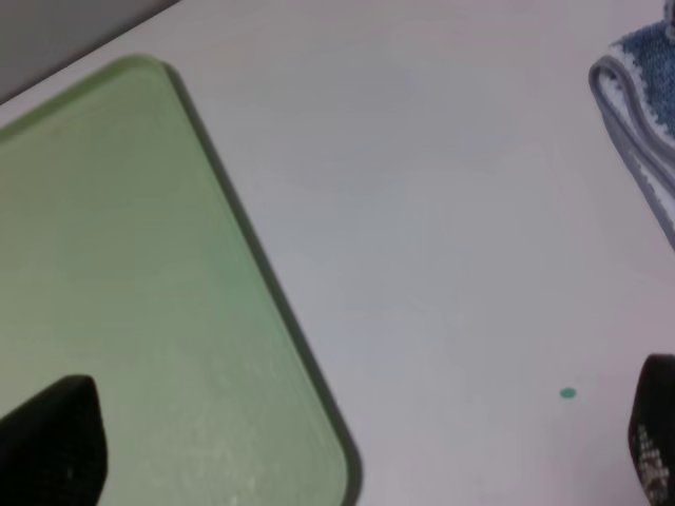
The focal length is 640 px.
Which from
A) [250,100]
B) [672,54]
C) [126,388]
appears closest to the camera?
[672,54]

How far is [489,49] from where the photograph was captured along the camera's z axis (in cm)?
44.4

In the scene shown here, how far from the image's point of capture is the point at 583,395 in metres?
0.366

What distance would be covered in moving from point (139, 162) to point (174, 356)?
15.3cm

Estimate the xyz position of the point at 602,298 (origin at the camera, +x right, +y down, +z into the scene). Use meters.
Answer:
(0.157, 0.028, 0.379)

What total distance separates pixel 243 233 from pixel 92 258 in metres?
0.116

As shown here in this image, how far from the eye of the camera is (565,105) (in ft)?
1.376

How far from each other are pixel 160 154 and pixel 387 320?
21.5 centimetres

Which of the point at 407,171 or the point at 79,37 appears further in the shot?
the point at 79,37

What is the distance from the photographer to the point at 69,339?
1.488ft

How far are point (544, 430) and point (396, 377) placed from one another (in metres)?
0.089

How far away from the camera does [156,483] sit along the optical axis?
1.336 ft

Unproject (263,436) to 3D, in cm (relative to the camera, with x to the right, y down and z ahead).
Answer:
(-4.5, 11.5, 40.0)

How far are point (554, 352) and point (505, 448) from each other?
0.062 metres

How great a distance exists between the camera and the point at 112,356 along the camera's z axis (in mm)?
441

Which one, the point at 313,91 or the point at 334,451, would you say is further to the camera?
the point at 313,91

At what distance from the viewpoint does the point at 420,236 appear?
16.40 inches

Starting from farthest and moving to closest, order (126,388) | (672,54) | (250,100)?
(250,100) → (126,388) → (672,54)

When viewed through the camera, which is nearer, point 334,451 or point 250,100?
point 334,451

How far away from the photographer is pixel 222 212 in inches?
17.90

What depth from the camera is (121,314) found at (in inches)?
17.70

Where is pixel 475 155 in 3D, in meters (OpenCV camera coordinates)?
(0.092, -0.063, 0.424)

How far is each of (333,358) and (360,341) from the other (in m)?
0.020
